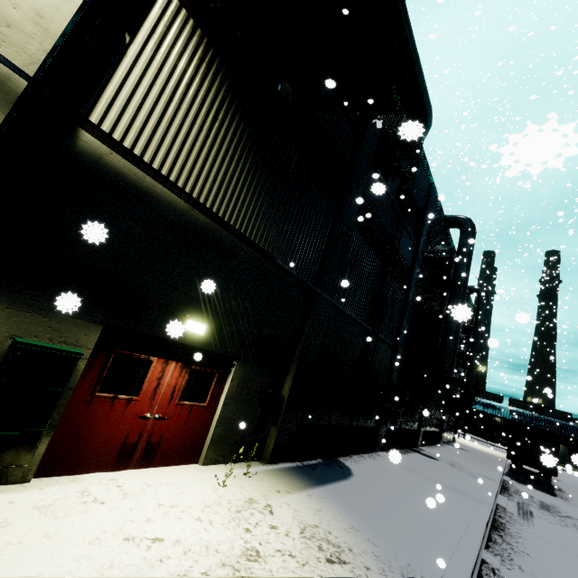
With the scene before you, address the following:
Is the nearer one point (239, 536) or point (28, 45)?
point (28, 45)

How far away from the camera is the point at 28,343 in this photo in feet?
12.2

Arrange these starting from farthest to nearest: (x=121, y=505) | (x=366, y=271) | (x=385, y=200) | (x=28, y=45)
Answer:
(x=385, y=200), (x=366, y=271), (x=121, y=505), (x=28, y=45)

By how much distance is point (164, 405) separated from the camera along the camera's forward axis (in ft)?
18.3

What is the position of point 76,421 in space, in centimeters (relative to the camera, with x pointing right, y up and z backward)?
(-330, -205, -448)

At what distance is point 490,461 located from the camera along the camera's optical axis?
2456 centimetres

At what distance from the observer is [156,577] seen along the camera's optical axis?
340 cm

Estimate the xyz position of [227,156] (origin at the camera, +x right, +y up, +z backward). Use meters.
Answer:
(-1.30, 2.78, -6.07)

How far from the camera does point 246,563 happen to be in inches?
150

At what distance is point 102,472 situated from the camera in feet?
15.8

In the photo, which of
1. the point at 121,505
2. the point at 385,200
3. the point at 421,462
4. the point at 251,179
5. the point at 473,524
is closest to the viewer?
the point at 121,505

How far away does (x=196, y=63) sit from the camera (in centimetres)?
538

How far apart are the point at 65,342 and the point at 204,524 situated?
339 cm

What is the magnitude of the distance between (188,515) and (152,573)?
125 cm

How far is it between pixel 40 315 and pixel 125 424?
7.71ft

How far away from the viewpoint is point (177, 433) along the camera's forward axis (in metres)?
5.85

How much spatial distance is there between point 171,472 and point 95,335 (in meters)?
3.10

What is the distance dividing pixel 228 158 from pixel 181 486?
252 inches

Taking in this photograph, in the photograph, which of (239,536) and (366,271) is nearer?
(239,536)

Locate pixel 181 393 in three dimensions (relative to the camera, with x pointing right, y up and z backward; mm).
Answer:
(-2172, -2099, -5816)

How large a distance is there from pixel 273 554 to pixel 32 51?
24.1 ft

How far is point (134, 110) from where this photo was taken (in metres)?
4.64
